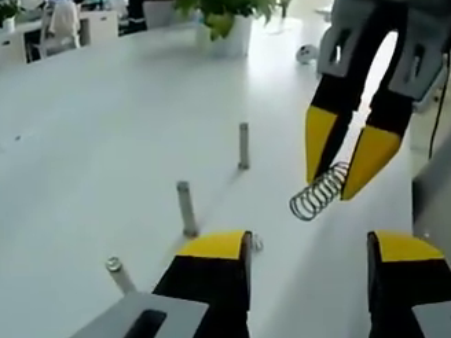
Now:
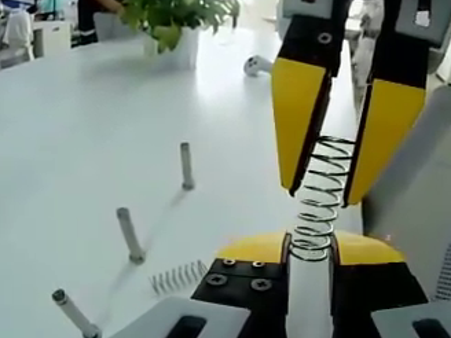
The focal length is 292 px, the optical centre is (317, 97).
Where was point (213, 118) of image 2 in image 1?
[268, 103]
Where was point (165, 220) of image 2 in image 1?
[221, 196]
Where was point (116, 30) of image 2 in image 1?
[169, 17]
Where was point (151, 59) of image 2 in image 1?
[203, 46]
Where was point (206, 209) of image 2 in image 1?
[262, 187]
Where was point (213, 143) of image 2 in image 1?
[268, 126]
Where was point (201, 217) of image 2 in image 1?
[256, 194]
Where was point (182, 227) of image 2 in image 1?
[237, 203]
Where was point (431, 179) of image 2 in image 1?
out of view
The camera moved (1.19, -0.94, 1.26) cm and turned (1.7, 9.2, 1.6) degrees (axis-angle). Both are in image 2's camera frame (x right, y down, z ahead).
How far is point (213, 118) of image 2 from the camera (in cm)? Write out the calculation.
In image 1: (268, 103)
Lens distortion: small
With the camera's turn undone = (268, 103) rotated by (-1.7, -9.2, -1.6) degrees = (218, 114)
Shift in x = 218 - 213 = 5 px, too small to triangulate
Depth ≈ 51.3 cm
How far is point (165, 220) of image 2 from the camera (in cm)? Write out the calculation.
In image 1: (221, 196)
Lens distortion: too large to triangulate
Depth ≈ 25.3 cm
